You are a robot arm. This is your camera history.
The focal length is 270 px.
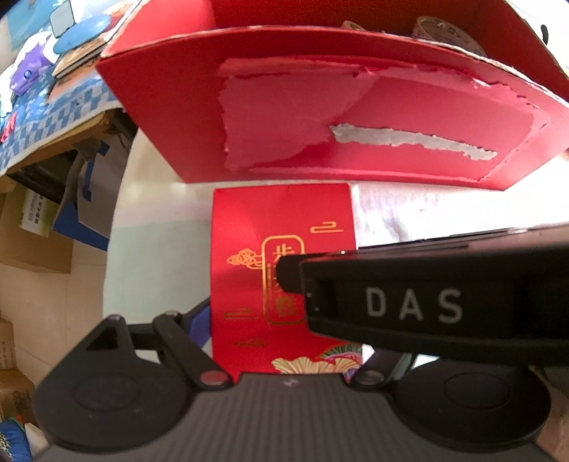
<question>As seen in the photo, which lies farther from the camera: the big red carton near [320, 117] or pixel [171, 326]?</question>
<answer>big red carton near [320, 117]</answer>
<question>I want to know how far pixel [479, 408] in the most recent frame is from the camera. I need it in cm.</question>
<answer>4.0</answer>
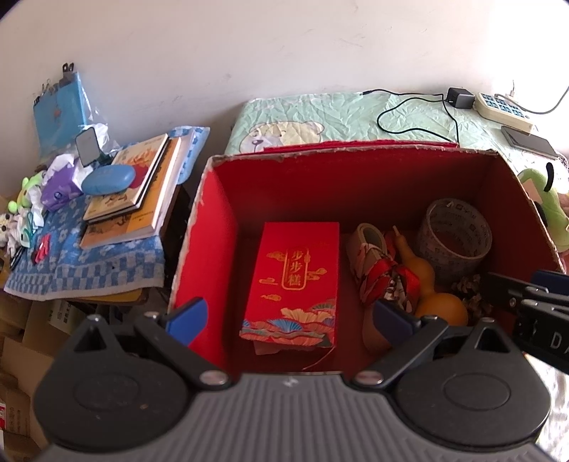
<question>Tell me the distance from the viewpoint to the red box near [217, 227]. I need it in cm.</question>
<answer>23.9</answer>
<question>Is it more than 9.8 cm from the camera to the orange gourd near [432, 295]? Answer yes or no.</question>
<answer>yes</answer>
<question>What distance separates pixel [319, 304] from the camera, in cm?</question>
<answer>22.9</answer>
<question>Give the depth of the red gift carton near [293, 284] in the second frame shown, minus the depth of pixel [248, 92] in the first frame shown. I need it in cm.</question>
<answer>13.9</answer>
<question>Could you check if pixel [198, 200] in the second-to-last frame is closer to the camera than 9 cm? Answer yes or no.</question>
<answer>no</answer>
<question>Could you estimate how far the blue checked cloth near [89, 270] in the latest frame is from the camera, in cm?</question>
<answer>35.4</answer>
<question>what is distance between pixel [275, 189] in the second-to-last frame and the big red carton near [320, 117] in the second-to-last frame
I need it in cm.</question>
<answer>4.5</answer>
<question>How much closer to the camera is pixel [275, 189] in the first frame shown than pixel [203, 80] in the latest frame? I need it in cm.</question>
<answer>38.5</answer>
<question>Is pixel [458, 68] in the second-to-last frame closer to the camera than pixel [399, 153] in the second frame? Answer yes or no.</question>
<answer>yes</answer>
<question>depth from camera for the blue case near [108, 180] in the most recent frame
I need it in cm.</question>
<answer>38.9</answer>
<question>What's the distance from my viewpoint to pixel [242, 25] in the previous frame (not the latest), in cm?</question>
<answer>21.9</answer>
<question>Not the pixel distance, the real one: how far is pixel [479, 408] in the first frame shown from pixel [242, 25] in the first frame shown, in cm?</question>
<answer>34.1</answer>
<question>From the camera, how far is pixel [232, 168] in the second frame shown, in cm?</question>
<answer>23.7</answer>
